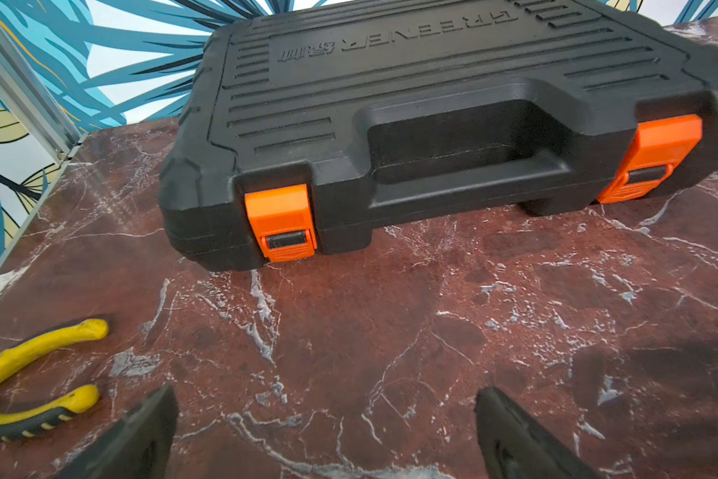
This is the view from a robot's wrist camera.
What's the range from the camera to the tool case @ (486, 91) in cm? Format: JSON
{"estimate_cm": 19.8}
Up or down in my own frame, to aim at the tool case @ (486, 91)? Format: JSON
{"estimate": "up"}
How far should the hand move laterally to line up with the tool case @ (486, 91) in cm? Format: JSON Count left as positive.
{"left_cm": -10.4}
